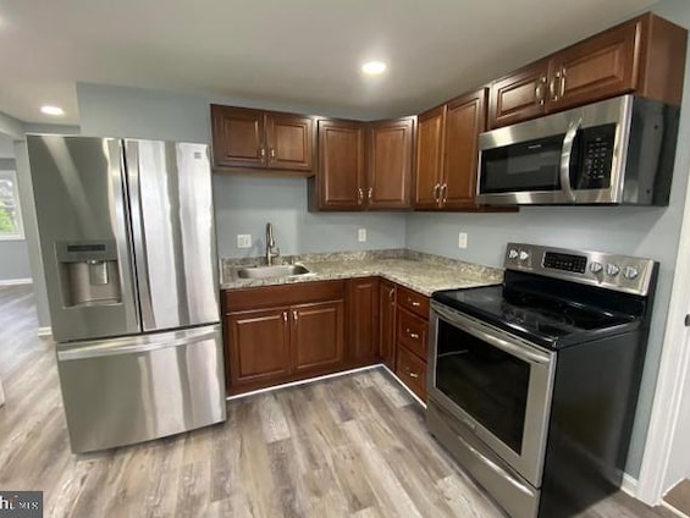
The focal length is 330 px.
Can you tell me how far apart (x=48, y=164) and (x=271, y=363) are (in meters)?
1.84

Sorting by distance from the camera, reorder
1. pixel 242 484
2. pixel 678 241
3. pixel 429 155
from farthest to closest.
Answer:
pixel 429 155
pixel 242 484
pixel 678 241

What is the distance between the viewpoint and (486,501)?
1.68 m

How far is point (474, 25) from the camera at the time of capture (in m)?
1.68

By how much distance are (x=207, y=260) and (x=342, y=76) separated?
1.57 m

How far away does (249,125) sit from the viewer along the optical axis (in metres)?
2.57

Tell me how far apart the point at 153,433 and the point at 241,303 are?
0.95 metres

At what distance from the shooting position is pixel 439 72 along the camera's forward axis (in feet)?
7.51

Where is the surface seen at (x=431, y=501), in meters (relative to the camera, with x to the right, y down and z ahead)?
(0.44, 1.23, 1.68)

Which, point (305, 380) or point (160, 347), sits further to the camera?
point (305, 380)

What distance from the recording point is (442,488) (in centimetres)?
176

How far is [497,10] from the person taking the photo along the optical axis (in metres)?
1.56

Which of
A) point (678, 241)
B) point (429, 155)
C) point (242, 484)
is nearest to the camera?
point (678, 241)

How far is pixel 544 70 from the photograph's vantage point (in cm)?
164

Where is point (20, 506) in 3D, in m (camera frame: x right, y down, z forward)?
(-1.64, 1.25, 1.70)

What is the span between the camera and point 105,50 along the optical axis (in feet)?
6.51

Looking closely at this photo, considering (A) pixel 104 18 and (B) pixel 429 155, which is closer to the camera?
(A) pixel 104 18

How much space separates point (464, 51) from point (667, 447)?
234cm

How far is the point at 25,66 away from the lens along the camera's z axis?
7.25 feet

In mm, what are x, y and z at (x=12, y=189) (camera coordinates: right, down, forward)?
(-6058, -1259, 6170)

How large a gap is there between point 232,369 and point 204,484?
799 millimetres

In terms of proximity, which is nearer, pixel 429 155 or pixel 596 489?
pixel 596 489

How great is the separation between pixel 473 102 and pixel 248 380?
2527mm
